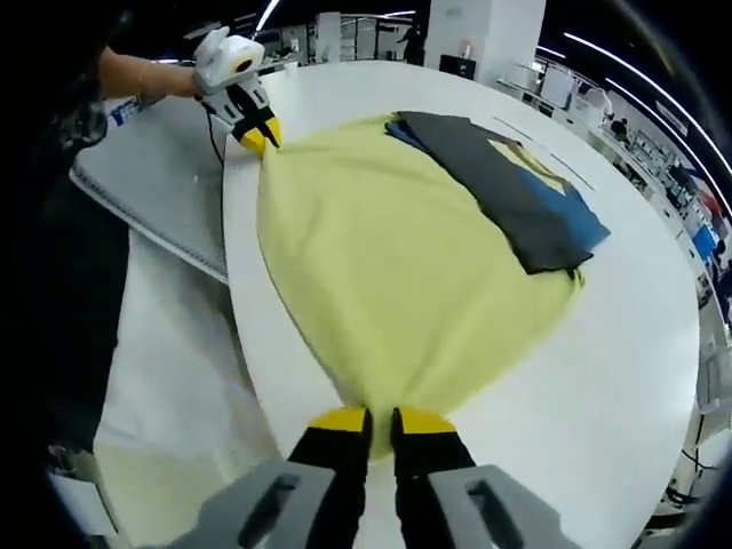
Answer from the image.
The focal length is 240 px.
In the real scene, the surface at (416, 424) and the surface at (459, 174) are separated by 244 mm, point to point.
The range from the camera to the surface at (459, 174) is 231 mm.
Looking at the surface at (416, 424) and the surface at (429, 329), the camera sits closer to the surface at (416, 424).
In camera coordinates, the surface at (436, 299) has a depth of 144 mm.
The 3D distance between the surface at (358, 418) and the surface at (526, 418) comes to 108 mm.
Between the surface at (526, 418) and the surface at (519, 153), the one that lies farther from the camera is the surface at (519, 153).
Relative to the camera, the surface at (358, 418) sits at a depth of 97 mm.
